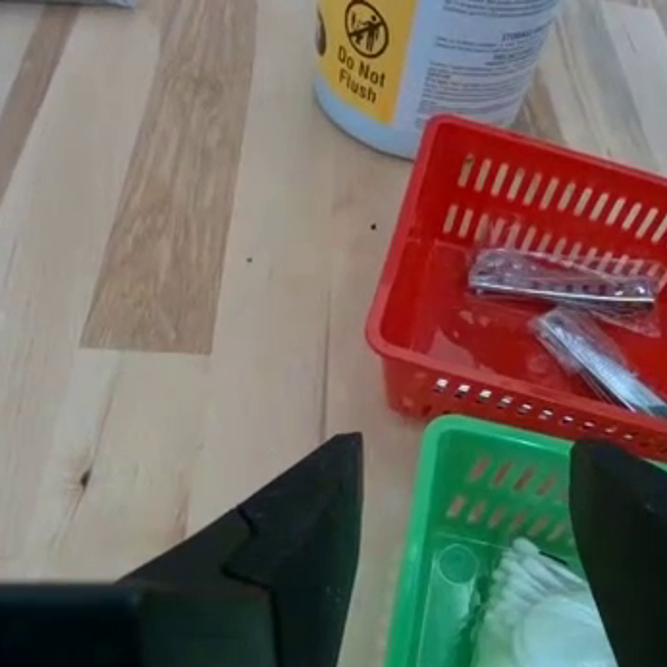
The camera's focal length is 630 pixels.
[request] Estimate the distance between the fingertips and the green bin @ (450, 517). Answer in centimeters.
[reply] 10.3 centimetres
